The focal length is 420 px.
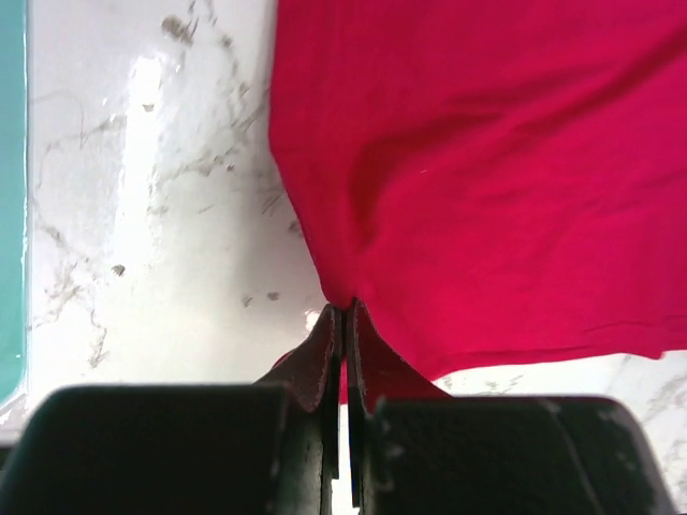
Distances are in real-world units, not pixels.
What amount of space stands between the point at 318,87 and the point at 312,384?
12.1cm

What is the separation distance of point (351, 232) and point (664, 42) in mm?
166

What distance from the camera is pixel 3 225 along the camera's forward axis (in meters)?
0.152

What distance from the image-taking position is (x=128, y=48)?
0.141 meters

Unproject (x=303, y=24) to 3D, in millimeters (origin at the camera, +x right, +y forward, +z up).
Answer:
(-17, 149, 84)

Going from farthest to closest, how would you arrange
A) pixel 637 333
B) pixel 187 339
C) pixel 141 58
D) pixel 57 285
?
pixel 637 333
pixel 187 339
pixel 57 285
pixel 141 58

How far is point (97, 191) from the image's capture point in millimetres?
156

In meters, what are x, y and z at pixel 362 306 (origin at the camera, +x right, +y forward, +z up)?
(0.004, 0.136, -0.015)

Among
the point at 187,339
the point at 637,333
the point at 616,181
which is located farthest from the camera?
the point at 637,333

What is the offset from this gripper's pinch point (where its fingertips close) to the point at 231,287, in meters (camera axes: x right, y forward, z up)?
(-0.051, 0.037, 0.006)

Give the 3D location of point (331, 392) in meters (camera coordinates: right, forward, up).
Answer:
(-0.003, 0.073, -0.023)

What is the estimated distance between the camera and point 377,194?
0.601 feet

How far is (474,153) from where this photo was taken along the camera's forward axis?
0.613ft

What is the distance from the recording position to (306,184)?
6.85 inches

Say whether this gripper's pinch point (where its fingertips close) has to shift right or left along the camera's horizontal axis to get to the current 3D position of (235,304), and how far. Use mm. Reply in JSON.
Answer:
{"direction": "left", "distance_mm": 50}

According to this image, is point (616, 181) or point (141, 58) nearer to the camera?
point (141, 58)

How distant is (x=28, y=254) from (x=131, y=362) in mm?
61

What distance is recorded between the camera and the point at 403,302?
0.212 m

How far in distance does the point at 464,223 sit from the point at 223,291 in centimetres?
11.6

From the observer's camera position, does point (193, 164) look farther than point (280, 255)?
No

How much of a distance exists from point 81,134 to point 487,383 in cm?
24.0

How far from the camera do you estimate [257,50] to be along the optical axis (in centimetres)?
15.1

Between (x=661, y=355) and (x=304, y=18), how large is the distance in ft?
1.003

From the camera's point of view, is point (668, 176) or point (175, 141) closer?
point (175, 141)

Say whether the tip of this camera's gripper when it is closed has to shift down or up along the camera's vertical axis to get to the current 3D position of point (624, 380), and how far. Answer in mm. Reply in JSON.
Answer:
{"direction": "down", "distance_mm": 65}

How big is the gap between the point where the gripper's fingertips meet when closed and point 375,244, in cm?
5.3

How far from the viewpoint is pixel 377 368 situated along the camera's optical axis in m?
0.087
